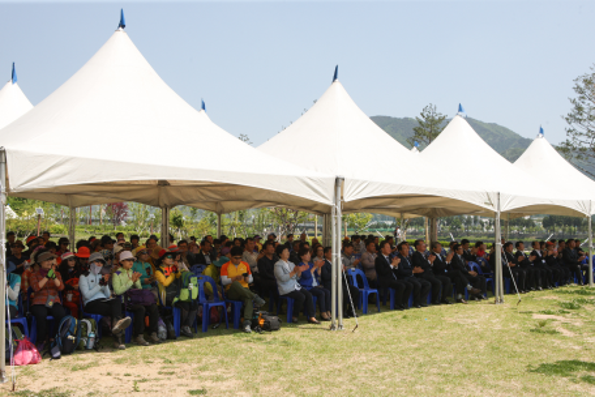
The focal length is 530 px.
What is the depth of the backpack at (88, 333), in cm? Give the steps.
Edges: (87, 318), (87, 349)
Physical span ≈ 35.2 cm
Span in pixels = 349 − 318 = 31 px
Depth = focal length × physical span ÷ span in pixels = 530 × 35.2 ÷ 31 = 601.8 cm
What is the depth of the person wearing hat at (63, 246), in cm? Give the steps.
Edges: (62, 237), (59, 256)
Physical span ≈ 36.0 cm
Span in pixels = √((62 − 59)² + (256 − 237)²) = 19 px
Depth = focal length × physical span ÷ span in pixels = 530 × 36.0 ÷ 19 = 1004.2 cm
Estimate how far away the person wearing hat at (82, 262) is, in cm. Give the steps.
Edges: (82, 245), (82, 273)
Physical span ≈ 38.9 cm
Span in pixels = 273 − 245 = 28 px
Depth = focal length × physical span ÷ span in pixels = 530 × 38.9 ÷ 28 = 736.3 cm
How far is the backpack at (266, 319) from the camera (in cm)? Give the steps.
Edges: (251, 321), (280, 321)
Physical span ≈ 38.5 cm
Span in pixels = 280 − 251 = 29 px
Depth = focal length × physical span ÷ span in pixels = 530 × 38.5 ÷ 29 = 703.6 cm
